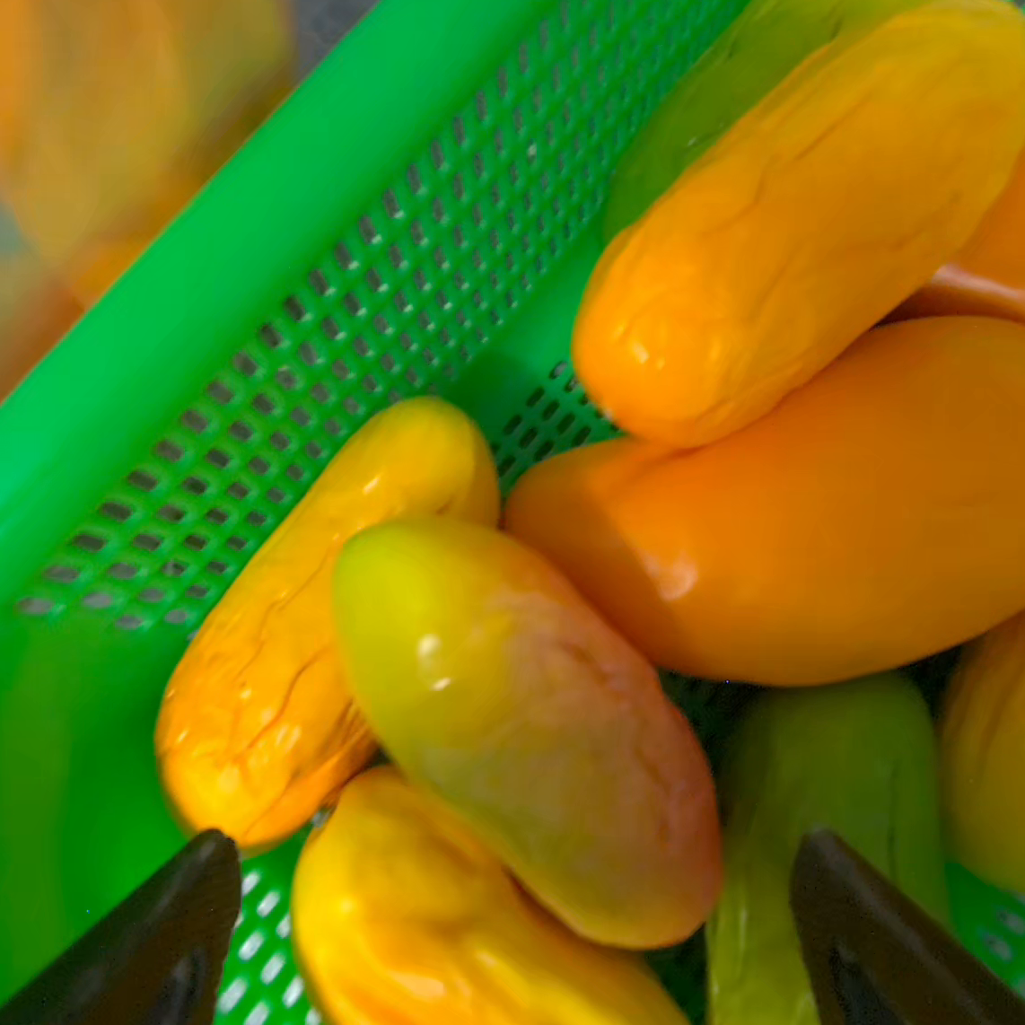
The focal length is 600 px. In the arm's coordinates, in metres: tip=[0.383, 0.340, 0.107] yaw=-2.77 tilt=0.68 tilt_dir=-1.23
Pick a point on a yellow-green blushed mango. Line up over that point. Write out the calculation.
Yellow-green blushed mango: at (516, 719)
Going straight down, the gripper lands at: (528, 831)
Error right in the picture ≈ -0.002 m
Error up in the picture ≈ 0.019 m
Picture right, in the arm's axes = (cos(yaw), sin(yaw)) = (cos(-2.77), sin(-2.77)) = (-0.932, -0.363)
Picture up, in the arm's axes = (-sin(yaw), cos(yaw)) = (0.363, -0.932)
Move = error right × picture right + error up × picture up = -0.002 × (-0.932, -0.363) + 0.019 × (0.363, -0.932) = (0.009, -0.017) m
Goal = tip + move = (0.383, 0.340) + (0.009, -0.017) = (0.392, 0.323) m
Length of the move = √(0.009² + (-0.017)²) = 0.019 m
Already lined up (within 0.02 m)? 0.019 < 0.02, so yes
